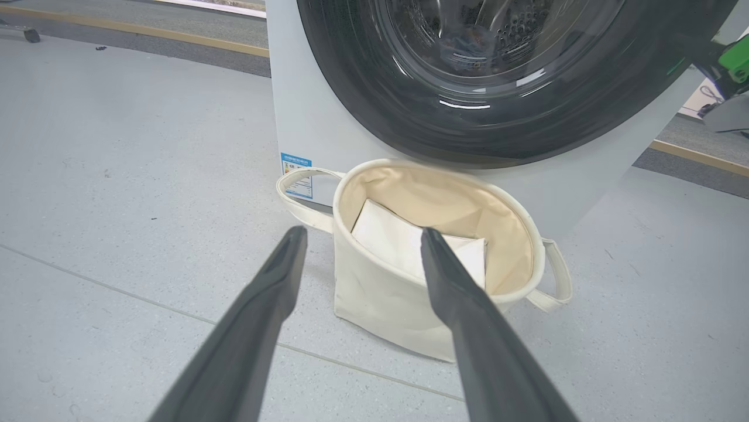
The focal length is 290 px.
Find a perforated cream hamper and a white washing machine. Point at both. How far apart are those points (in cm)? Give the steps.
Perforated cream hamper: at (437, 198), depth: about 53.6 cm
White washing machine: at (524, 92), depth: about 39.6 cm
Gap across the image: about 17.0 cm
Depth gap = 53.6 - 39.6 = 14.0 cm
Straight-line distance = sqrt(gap across the image^2 + depth gap^2) = sqrt(17.0^2 + 14.0^2) = 22.0 cm
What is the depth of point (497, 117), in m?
0.410
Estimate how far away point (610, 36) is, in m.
0.325
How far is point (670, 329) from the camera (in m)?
0.573
